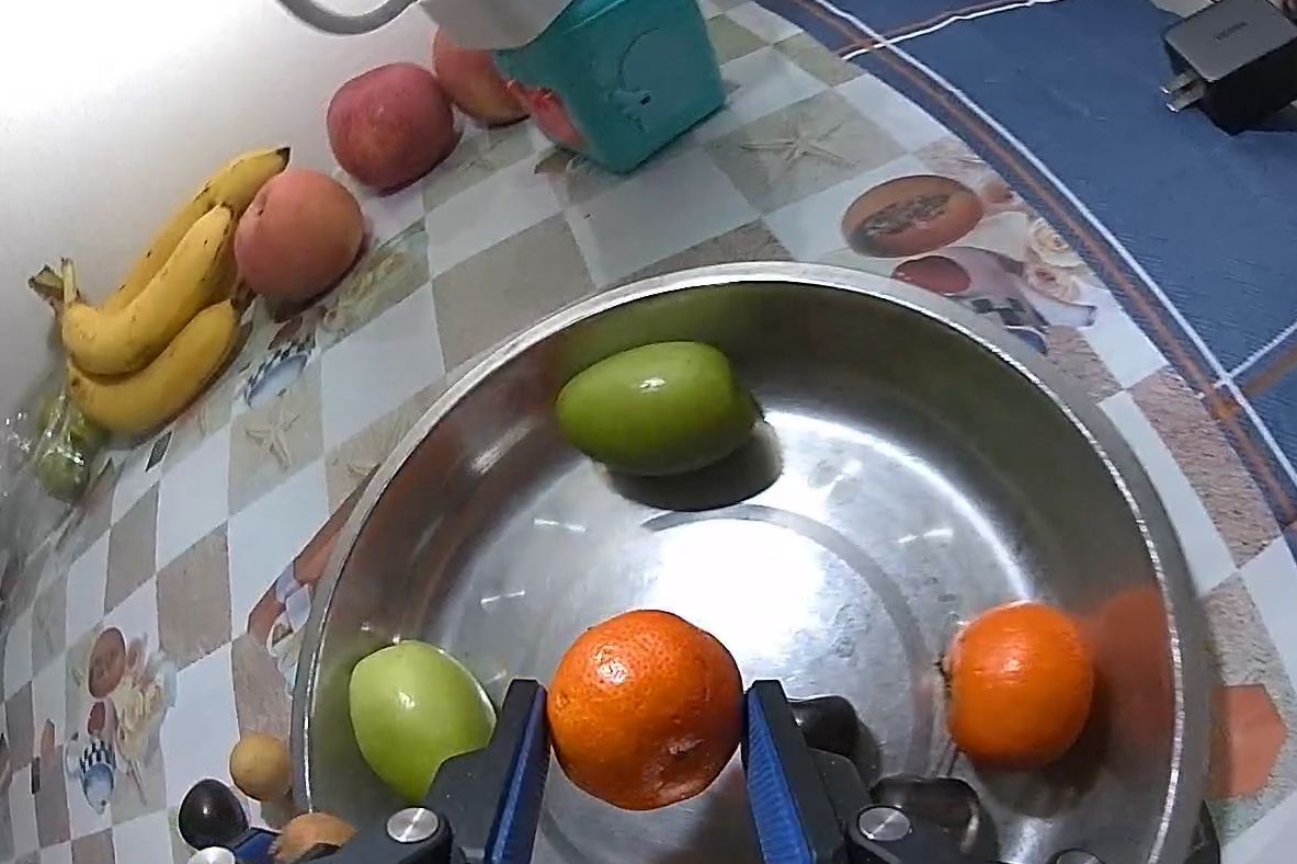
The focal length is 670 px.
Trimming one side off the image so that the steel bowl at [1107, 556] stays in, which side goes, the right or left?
Left

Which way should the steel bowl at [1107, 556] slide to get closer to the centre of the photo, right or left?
Left

